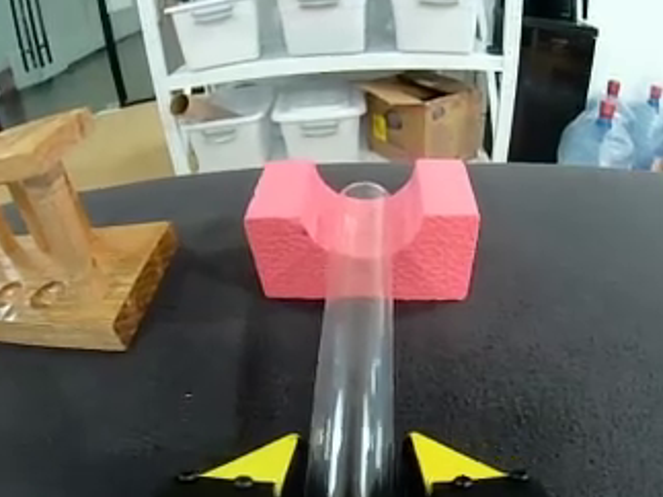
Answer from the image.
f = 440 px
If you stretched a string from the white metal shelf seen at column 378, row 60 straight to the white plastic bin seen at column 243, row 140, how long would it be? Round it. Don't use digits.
Fifty-two centimetres.
